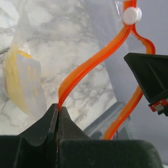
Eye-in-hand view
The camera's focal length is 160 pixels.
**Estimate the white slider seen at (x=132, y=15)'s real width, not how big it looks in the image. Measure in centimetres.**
1.6 centimetres

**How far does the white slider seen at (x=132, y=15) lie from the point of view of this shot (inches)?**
5.8 inches

